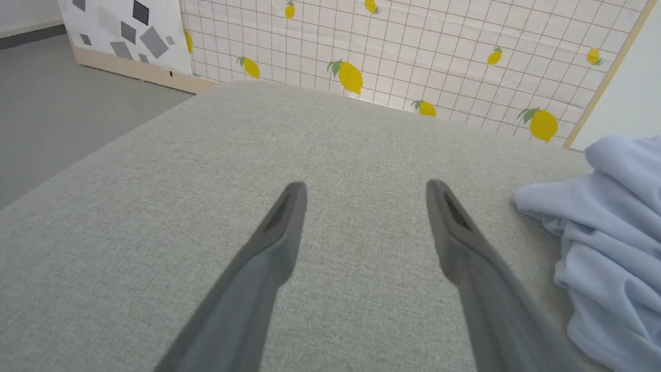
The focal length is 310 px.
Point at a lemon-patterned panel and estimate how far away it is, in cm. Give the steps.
Pixel: (394, 29)
Edge pixels: (192, 49), (623, 49)
Size in the image = 623 - 192 = 431 px
Real size ≈ 125.7 cm
Depth = focal length · real size / size in the image = 310 · 125.7 / 431 = 90.4 cm
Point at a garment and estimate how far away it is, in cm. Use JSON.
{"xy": [649, 248], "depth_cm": 17.7}
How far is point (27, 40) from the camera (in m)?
1.317
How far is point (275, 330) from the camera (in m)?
0.173
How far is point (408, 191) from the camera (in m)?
0.276
